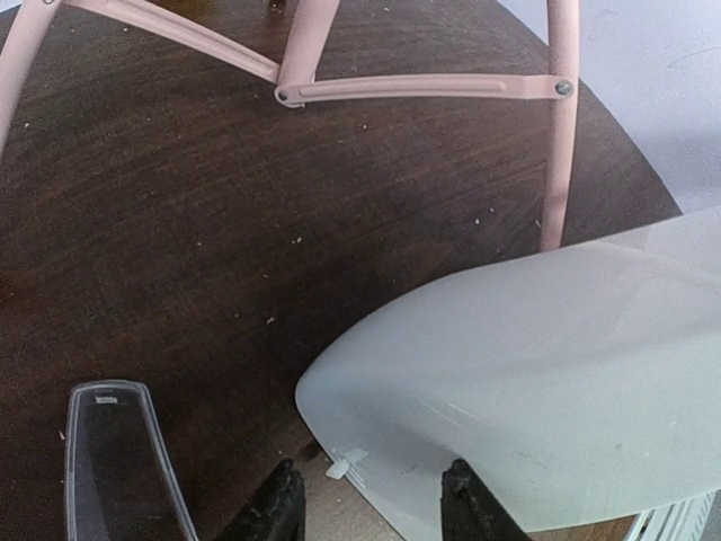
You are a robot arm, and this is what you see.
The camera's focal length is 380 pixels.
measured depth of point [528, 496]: 8.5 cm
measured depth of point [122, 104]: 19.9 cm
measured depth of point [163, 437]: 14.4 cm
